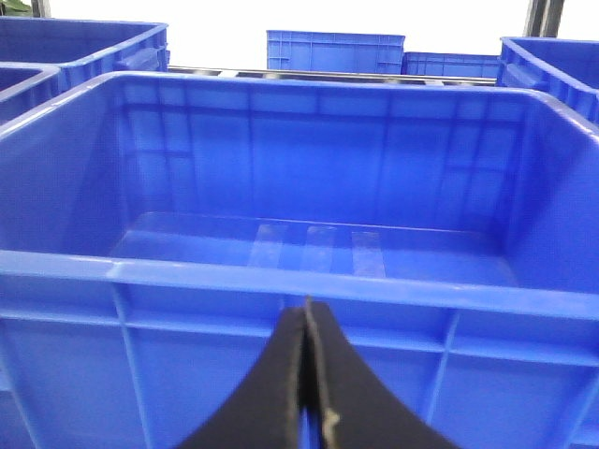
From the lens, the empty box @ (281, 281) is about 7.2 inches away.
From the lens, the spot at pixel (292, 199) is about 20.0 inches away.
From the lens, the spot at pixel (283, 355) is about 3.4 inches away.
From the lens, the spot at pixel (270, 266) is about 17.9 inches away.
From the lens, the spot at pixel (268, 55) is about 56.0 inches away.
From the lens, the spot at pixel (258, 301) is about 7.5 inches away.
